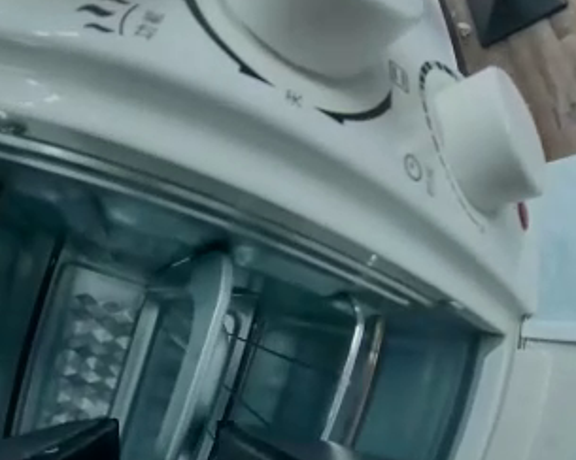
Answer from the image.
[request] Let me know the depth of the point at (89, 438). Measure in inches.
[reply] Estimated at 2.0 in.
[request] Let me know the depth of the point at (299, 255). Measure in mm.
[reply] It's 95 mm away.
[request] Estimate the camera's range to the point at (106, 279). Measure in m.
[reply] Roughly 0.192 m from the viewpoint.
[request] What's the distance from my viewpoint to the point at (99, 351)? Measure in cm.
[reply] About 18.9 cm.
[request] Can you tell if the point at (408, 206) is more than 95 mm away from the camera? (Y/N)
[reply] N.
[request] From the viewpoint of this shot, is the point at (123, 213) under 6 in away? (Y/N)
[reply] Y.
